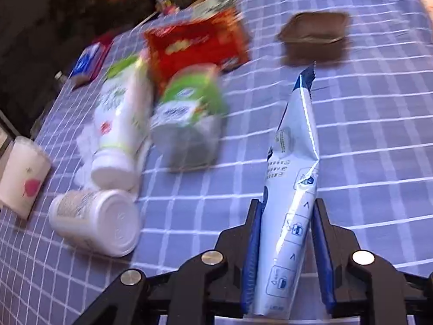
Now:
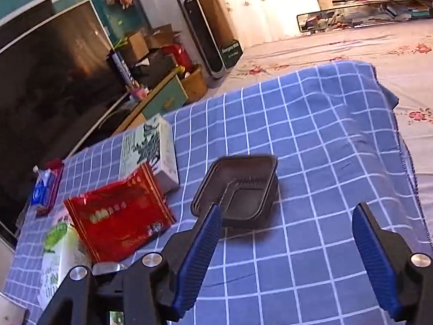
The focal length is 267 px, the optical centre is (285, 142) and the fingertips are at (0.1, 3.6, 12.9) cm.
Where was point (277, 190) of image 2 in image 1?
[345, 42]
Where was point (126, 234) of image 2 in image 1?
[201, 64]
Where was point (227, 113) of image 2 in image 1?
out of view
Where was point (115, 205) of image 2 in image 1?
[197, 38]
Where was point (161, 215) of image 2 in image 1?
[237, 53]
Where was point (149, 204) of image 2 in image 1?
[228, 40]
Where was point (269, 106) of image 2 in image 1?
out of view
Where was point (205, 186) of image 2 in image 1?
[289, 27]
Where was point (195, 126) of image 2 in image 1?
[266, 3]
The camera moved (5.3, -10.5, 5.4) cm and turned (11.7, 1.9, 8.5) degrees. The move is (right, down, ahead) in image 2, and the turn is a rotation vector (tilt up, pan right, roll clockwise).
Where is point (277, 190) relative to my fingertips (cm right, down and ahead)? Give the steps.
In image 1: (345, 42)
Lens distortion: too large to triangulate
Depth by eye ≈ 24.2 cm
Right of the camera = (x - centre x) * depth / focal length = (277 - 285) * 24.2 / 267 = -0.7 cm
Down from the camera = (y - centre y) * depth / focal length = (190 - 142) * 24.2 / 267 = 4.4 cm
Offset = (right, down, depth) - fingertips = (-0.7, 4.4, 24.2) - (0.1, 3.6, 12.9) = (-0.8, 0.8, 11.3) cm
Would closing now pinch that exact spot? no
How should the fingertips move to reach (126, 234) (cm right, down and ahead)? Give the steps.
In image 1: (201, 64)
Lens distortion: too large to triangulate
Depth by eye ≈ 22.3 cm
Right of the camera ≈ -16.1 cm
Down from the camera ≈ 9.3 cm
Offset = (right, down, depth) - fingertips = (-16.1, 9.3, 22.3) - (0.1, 3.6, 12.9) = (-16.2, 5.7, 9.4) cm
Would closing now pinch that exact spot? no
